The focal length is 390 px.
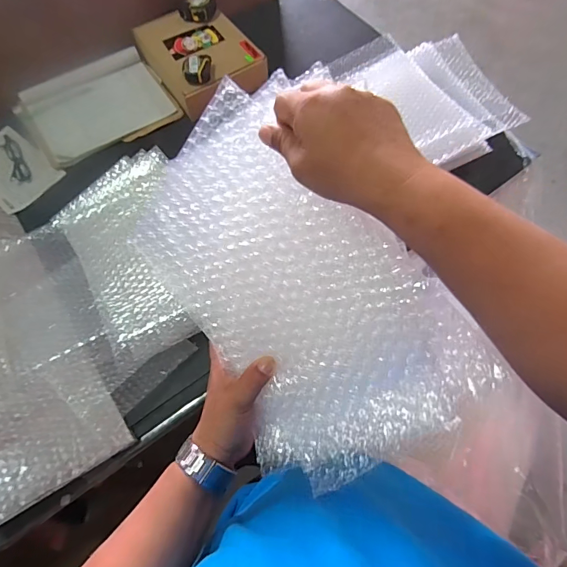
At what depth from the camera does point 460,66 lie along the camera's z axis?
2.867 ft

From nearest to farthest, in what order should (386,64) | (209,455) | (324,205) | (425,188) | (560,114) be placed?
(425,188) → (324,205) → (209,455) → (386,64) → (560,114)

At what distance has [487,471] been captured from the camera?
0.79m

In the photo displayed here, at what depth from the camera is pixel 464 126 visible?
731 mm

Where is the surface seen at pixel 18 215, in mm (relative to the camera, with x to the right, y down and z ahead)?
(-533, -138, 814)

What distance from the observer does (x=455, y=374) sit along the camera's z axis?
0.912 ft

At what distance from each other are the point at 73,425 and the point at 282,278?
473mm

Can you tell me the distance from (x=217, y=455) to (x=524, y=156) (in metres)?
0.80

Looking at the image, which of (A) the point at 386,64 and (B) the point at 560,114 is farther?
(B) the point at 560,114

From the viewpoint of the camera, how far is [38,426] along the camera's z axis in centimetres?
60.6

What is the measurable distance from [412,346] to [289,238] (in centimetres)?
12.9

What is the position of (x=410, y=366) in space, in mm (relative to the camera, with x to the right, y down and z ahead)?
(97, 63, 296)

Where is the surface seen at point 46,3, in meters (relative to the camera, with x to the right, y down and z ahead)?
(-0.482, -0.570, 0.804)

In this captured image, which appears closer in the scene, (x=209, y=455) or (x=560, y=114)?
(x=209, y=455)

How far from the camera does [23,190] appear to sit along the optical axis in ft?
2.74

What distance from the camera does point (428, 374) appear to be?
290 millimetres

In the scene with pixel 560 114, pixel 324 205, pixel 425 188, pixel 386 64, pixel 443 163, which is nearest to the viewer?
pixel 425 188

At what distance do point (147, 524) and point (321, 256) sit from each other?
10.42 inches

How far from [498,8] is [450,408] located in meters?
2.65

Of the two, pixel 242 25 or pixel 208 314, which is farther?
pixel 242 25

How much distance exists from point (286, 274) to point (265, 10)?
3.351 feet

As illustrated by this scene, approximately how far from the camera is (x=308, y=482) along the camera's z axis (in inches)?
13.32

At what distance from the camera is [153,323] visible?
0.63m
